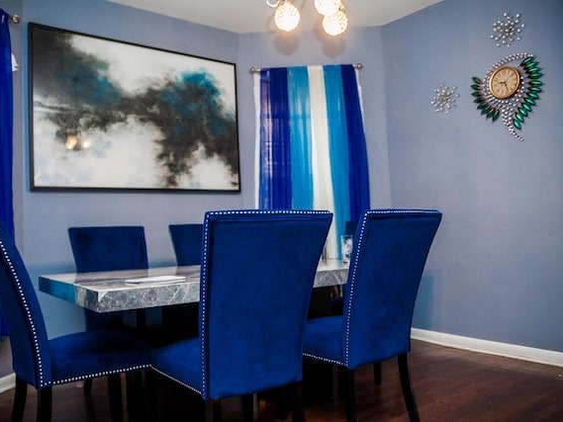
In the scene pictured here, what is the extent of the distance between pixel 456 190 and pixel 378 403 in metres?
1.87

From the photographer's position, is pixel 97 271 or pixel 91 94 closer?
pixel 97 271

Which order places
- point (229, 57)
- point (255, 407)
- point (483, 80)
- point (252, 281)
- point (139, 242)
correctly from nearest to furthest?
point (252, 281) → point (255, 407) → point (139, 242) → point (483, 80) → point (229, 57)

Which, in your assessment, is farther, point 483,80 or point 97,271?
point 483,80

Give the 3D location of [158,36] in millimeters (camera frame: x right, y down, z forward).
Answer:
(-980, -1398, 3743)

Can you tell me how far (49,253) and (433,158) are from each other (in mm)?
2932

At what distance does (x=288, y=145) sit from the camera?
404 cm

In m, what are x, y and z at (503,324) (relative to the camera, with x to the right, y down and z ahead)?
(1.54, 0.79, 3.31)

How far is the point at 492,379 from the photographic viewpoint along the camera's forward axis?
2.72 meters

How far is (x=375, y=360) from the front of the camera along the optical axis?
6.15ft

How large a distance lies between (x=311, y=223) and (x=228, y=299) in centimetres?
35

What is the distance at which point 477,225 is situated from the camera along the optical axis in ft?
11.4

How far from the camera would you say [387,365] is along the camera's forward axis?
3073 mm

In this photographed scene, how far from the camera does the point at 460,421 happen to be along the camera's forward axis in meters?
2.12

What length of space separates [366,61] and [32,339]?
352 centimetres

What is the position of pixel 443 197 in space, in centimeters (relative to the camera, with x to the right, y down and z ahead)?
(126, -11, 370)

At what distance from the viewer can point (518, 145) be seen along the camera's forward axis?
3230 mm

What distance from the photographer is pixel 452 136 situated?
3.65 metres

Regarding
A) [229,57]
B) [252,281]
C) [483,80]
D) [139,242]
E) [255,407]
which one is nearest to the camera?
[252,281]

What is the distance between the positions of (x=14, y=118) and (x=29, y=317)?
198 cm

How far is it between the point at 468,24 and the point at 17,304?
11.3 feet

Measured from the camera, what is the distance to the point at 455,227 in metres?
3.62
